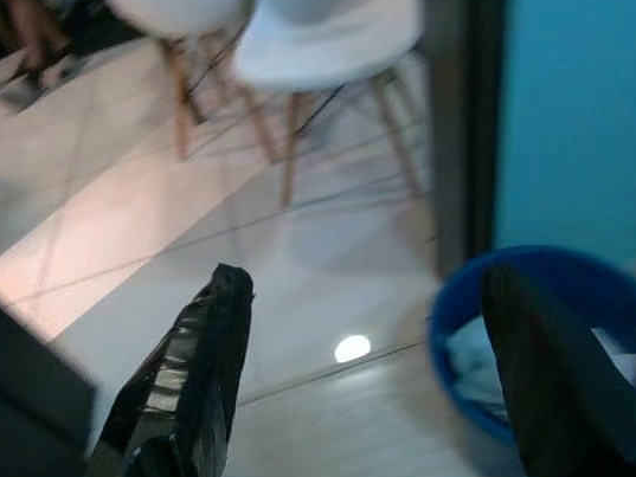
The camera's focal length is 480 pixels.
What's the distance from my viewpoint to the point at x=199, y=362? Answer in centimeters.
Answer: 7.2 cm
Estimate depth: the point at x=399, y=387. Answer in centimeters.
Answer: 89.4 cm
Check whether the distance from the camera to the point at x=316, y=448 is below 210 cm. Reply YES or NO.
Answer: YES
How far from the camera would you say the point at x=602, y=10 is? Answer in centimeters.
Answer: 50.0 cm
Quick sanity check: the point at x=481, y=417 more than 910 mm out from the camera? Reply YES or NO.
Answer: NO
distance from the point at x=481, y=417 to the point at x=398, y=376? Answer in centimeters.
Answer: 36.5 cm
